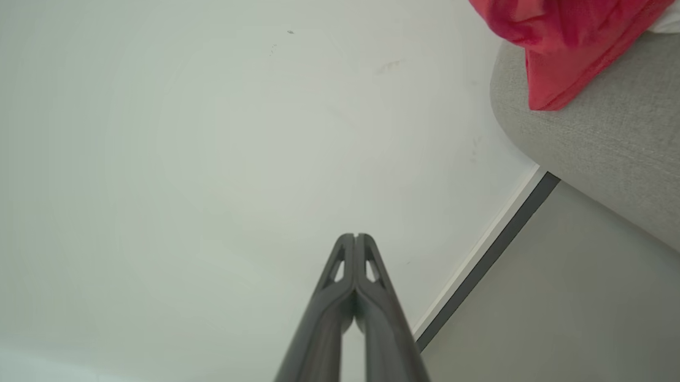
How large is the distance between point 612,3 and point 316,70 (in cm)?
41.5

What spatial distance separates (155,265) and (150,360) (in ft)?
1.12

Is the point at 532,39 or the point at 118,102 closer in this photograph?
the point at 532,39

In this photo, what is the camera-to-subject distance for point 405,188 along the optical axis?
0.60 metres

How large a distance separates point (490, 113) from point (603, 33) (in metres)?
0.39

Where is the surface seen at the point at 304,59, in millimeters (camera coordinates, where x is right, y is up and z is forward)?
(-58, 212, 511)

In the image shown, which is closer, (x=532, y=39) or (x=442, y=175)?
(x=532, y=39)

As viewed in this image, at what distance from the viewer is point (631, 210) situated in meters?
0.22

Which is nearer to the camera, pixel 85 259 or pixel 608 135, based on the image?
pixel 608 135

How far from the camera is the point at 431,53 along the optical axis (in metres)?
0.51

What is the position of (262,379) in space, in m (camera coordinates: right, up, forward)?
(-0.230, -0.547, 0.827)

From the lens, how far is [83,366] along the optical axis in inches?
31.53

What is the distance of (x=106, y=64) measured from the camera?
1.672 ft

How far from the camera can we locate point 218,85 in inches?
20.72

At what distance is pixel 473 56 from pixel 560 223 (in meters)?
0.37

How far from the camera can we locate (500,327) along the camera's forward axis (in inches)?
23.76

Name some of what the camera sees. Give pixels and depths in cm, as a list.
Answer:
- seat (655, 151): 17.0 cm

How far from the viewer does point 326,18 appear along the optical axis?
1.602 feet
